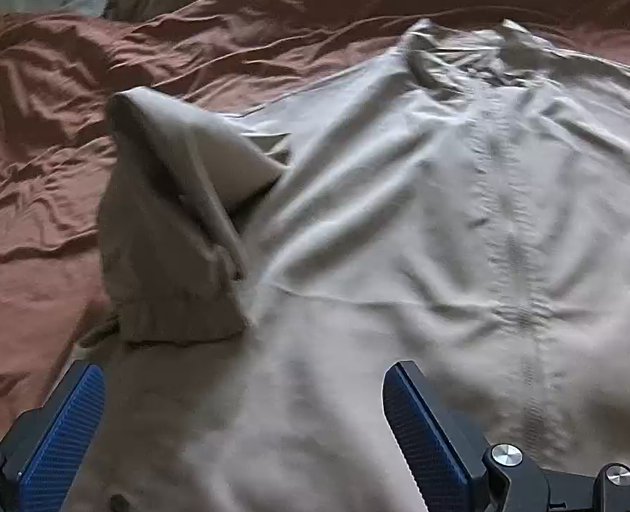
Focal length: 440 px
1. Please report the distance between the lens and the surface at 184,230.
(A) 860 millimeters
(B) 400 millimeters
(C) 586 millimeters
(D) 272 millimeters
(D)
2. Is the surface at 189,245 farther from the camera than the surface at 381,508, or is it the other way around?
(A) the surface at 381,508
(B) the surface at 189,245
(B)
3. Give me the range from the camera to the surface at 23,345.
(A) 177 millimeters
(B) 365 millimeters
(B)
4. What's the range from the camera to the surface at 550,297?
(A) 1112 millimeters
(B) 552 millimeters
(C) 136 millimeters
(D) 274 millimeters
(D)
5. Estimate depth: the surface at 376,434.
(A) 463 millimeters
(B) 241 millimeters
(B)
6. need distance the surface at 525,399 to the surface at 376,434
(A) 308 millimeters
(B) 166 millimeters
(C) 89 millimeters
(C)
7. So how far away from us is the surface at 525,399 in this picture?
(A) 230 millimeters
(B) 486 millimeters
(A)
